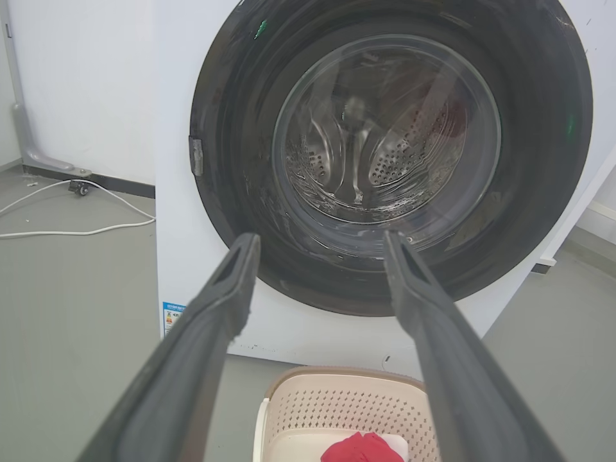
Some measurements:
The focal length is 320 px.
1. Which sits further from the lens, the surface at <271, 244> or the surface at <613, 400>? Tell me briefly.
The surface at <613, 400>, by depth.
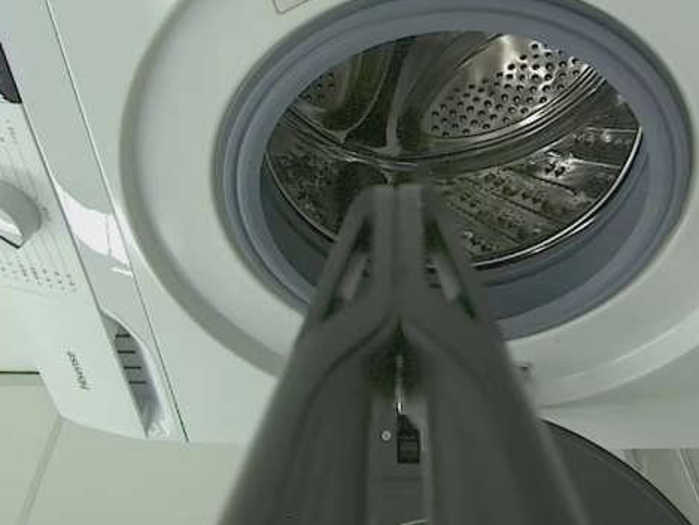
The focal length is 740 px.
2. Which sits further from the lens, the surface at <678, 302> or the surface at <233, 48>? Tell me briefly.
The surface at <678, 302>, by depth.
